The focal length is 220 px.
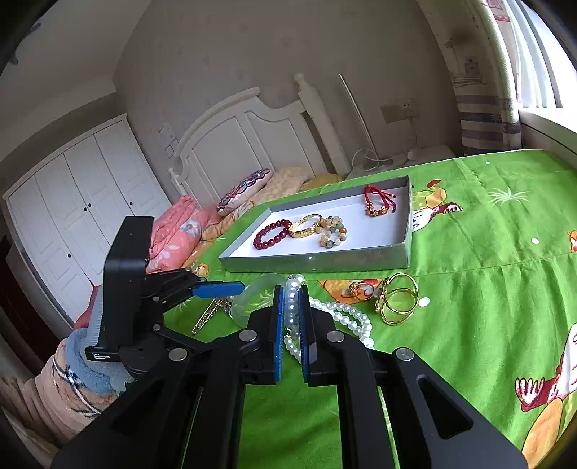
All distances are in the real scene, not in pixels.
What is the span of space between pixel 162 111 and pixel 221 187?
0.942 meters

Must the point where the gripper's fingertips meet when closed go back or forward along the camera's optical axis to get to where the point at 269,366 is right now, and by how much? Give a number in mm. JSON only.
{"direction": "back", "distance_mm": 64}

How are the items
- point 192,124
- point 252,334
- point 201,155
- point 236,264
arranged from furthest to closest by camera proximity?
point 201,155 > point 192,124 > point 236,264 > point 252,334

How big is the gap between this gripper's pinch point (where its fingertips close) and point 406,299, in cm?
10.8

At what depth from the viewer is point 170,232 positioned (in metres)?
1.099

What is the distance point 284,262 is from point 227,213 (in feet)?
3.175

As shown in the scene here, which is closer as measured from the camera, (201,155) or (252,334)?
(252,334)

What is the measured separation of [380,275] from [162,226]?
3.947 ft

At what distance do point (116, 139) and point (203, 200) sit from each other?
1.381m

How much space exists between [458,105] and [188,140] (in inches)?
67.00

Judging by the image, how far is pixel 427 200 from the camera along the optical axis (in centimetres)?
27.2

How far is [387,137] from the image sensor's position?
0.925 metres

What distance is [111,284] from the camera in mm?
101

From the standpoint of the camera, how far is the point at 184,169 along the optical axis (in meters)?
1.686

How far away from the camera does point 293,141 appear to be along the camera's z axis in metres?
1.137

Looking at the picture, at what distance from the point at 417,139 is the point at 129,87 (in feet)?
8.684

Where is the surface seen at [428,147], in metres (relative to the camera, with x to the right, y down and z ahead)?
(0.661, -0.438, 0.842)

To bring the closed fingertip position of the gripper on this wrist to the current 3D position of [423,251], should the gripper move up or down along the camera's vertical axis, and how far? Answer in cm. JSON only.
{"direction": "up", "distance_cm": 2.4}

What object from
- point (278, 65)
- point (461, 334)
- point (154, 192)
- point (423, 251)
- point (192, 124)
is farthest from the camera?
point (154, 192)

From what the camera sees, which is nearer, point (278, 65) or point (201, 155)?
point (278, 65)

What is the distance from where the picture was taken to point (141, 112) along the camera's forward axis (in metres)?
1.592

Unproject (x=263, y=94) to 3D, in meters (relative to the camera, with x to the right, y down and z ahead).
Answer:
(-0.151, -0.822, 1.063)

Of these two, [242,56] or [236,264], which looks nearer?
[236,264]

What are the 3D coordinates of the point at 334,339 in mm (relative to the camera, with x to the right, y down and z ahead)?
(16, 37, 74)

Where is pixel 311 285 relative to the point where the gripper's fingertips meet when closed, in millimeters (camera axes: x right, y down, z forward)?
(23, 16, 119)

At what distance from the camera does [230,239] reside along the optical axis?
516mm

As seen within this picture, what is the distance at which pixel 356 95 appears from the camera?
2.845 ft
